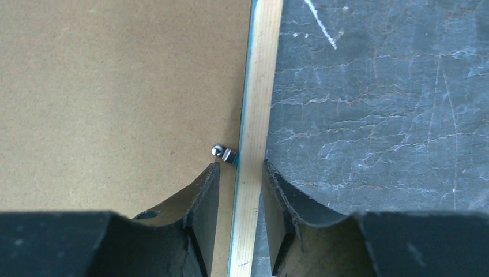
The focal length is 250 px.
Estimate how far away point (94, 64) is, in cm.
13.2
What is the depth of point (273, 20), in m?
0.138
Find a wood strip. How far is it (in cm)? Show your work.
Position in the image: (252, 126)
Edges: (240, 136), (265, 139)
Size in pixels = √((265 − 240)² + (139 − 136)²) = 25 px
Actual size ≈ 1.6 cm
Distance from the camera = focal length × actual size / size in pixels = 250 × 1.6 / 25 = 16.0 cm
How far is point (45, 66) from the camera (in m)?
0.130
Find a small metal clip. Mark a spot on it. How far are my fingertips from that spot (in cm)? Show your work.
Where the fingertips would meet: pixel (240, 167), depth ≈ 15.0 cm
Small metal clip: pixel (219, 150), depth ≈ 15.1 cm
Ahead = object depth − fingertip depth = 15.1 − 15.0 = 0.1 cm
Right of the fingertips ≈ -1.2 cm
Down from the fingertips ≈ -1.0 cm
Straight-line distance = √(ahead² + right² + down²) = √(0.1² + (-1.2)² + (-1.0)²) = 1.6 cm
